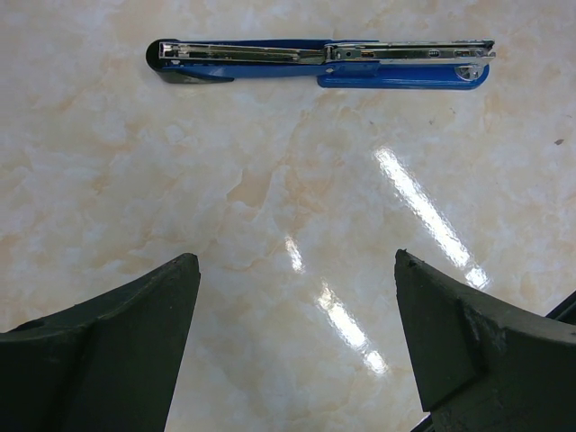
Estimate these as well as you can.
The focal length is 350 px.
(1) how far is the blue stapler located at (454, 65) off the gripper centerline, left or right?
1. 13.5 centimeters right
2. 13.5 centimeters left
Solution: 1
